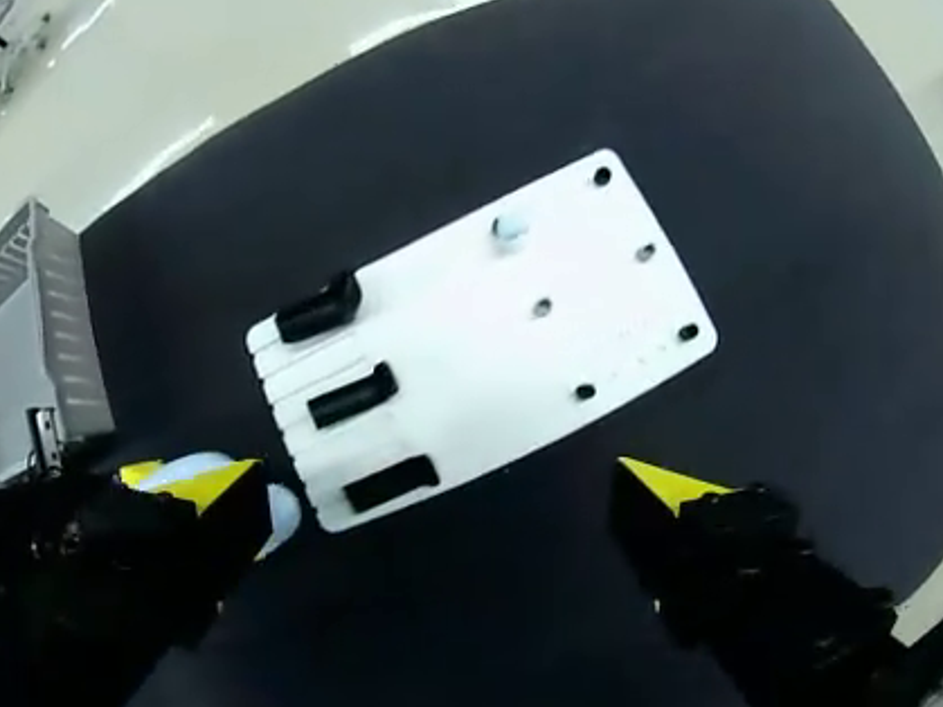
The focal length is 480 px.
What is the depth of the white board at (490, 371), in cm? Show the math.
Physical size ≈ 15.9 cm
Opposite edges: (424, 237), (530, 451)
Apparent size = √((530 - 424)² + (451 - 237)²) = 239 px
Depth = focal length · physical size / apparent size = 480 · 15.9 / 239 = 31.9 cm
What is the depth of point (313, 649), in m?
0.283
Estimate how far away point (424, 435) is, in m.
0.301
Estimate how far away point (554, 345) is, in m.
0.301
